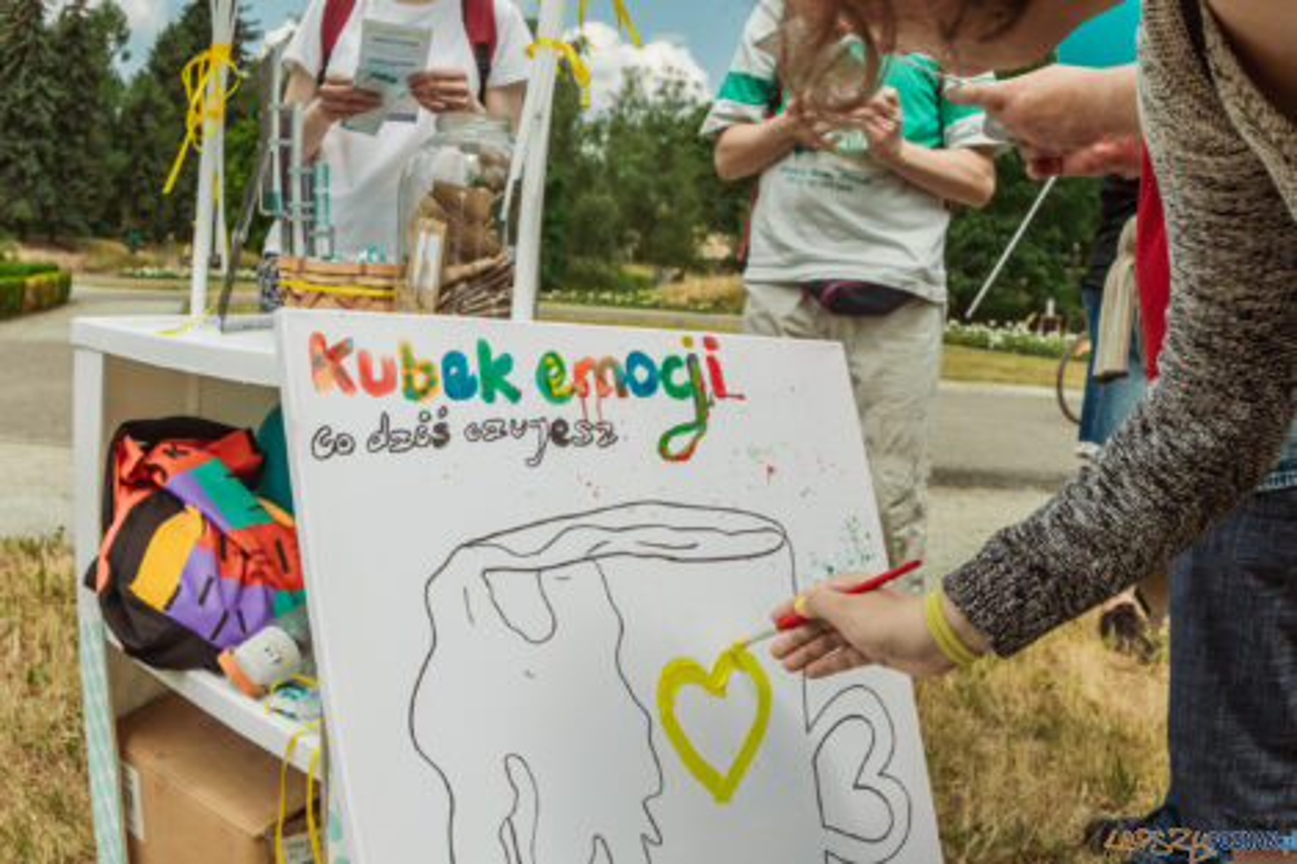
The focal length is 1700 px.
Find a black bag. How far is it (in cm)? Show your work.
Location: (856, 296)
Edges: (804, 288), (909, 302)
Apparent size = √((909 − 804)² + (302 − 288)²) = 106 px
Actual size ≈ 17.0 cm
Distance = focal length × actual size ÷ apparent size = 1700 × 17.0 ÷ 106 = 272.6 cm
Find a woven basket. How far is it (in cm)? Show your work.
Location: (338, 285)
Edges: (280, 280), (395, 291)
Apparent size = √((395 − 280)² + (291 − 280)²) = 116 px
Actual size ≈ 13.6 cm
Distance = focal length × actual size ÷ apparent size = 1700 × 13.6 ÷ 116 = 199.3 cm
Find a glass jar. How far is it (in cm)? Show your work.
Location: (456, 219)
Edges: (451, 313), (464, 114)
Apparent size = √((464 − 451)² + (313 − 114)²) = 199 px
Actual size ≈ 23.2 cm
Distance = focal length × actual size ÷ apparent size = 1700 × 23.2 ÷ 199 = 198.2 cm
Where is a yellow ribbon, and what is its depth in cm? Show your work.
Location: (202, 100)
Edges: (166, 194), (224, 42)
Apparent size = √((224 − 166)² + (194 − 42)²) = 163 px
Actual size ≈ 21.7 cm
Distance = focal length × actual size ÷ apparent size = 1700 × 21.7 ÷ 163 = 226.3 cm
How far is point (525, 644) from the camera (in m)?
1.767
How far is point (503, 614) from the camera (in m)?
1.765
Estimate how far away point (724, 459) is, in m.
1.990
